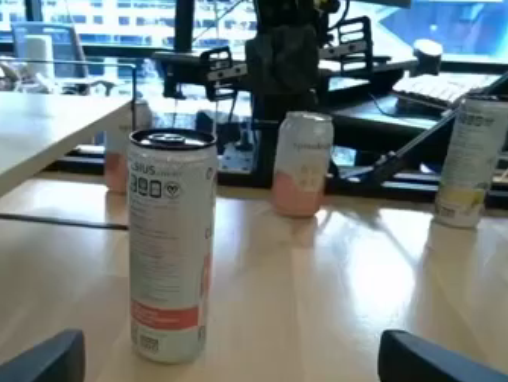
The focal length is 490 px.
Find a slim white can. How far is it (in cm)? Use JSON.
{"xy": [306, 134], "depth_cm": 57.8}
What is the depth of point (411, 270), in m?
0.503
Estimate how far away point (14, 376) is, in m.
0.080
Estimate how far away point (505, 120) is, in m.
0.557
